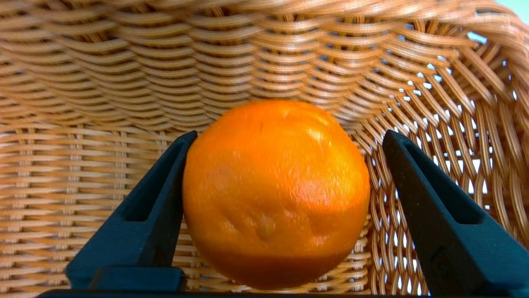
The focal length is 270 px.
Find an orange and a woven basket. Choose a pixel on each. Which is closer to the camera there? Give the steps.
Orange: pixel (276, 185), depth ~ 8.4 cm
Woven basket: pixel (125, 71), depth ~ 11.3 cm
Compare the depths: 8.4 < 11.3
Closer to the camera: orange
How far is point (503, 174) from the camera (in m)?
0.102
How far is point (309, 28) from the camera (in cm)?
9.3
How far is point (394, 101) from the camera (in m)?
0.133
